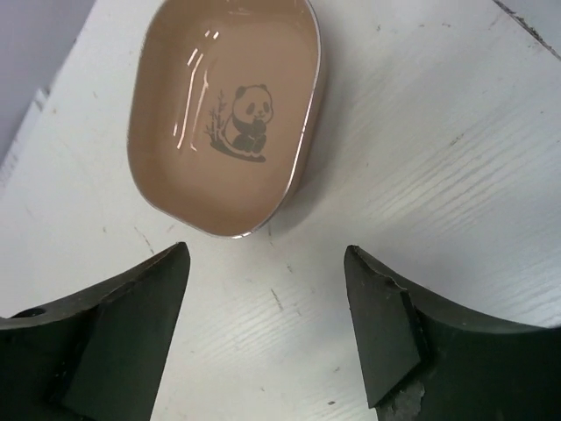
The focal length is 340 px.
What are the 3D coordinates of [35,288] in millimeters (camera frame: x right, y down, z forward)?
(-306, 91, 423)

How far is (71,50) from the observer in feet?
1.304

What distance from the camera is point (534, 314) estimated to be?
0.491 ft

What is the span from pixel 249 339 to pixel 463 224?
0.510 ft

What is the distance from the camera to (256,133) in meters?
0.227

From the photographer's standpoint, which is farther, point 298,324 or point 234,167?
point 234,167

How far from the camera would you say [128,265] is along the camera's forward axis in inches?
12.33

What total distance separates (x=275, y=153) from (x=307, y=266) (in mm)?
73

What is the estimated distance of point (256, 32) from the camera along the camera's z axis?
21.8 cm

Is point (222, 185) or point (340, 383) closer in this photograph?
point (340, 383)

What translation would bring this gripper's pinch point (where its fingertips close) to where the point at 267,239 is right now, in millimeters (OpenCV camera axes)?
(-2, -1, 77)

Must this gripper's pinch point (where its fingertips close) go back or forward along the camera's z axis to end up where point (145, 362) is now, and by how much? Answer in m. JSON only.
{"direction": "back", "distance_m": 0.045}

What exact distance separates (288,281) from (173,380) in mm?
148

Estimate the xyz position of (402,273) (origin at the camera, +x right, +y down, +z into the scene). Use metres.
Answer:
(0.064, 0.030, 0.180)

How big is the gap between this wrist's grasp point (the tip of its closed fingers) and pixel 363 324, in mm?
50

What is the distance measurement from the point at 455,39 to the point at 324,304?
156mm

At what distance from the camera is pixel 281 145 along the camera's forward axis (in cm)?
21.6

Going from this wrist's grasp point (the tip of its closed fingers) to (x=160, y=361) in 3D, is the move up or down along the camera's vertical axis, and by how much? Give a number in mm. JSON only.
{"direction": "down", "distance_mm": 34}

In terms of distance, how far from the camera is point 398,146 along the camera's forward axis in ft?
0.588

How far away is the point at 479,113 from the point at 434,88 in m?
0.025

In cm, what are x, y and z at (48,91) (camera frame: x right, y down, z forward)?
(-28.9, -15.4, 42.2)

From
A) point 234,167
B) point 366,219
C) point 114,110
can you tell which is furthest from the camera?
point 114,110

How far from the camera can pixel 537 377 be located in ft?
0.144

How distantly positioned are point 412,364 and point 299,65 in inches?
7.16

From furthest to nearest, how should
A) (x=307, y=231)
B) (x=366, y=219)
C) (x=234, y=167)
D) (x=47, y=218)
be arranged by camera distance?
(x=47, y=218)
(x=234, y=167)
(x=307, y=231)
(x=366, y=219)

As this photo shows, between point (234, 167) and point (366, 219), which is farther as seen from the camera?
point (234, 167)

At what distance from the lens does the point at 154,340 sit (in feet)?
0.363
